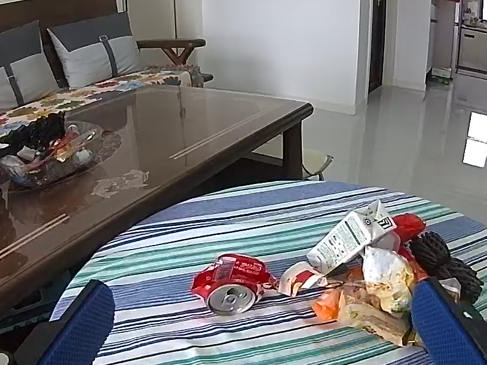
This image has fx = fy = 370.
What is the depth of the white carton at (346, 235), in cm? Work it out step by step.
True size: about 4.3 cm
Edge pixels: (337, 222), (359, 254)
Apparent size = sqrt((359 - 337)^2 + (254 - 222)^2) = 39 px
Distance from the camera = focal length * true size / apparent size = 370 * 4.3 / 39 = 40.8 cm
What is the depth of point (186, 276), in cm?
45.7
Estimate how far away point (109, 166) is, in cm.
70.5
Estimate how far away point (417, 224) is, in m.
0.448
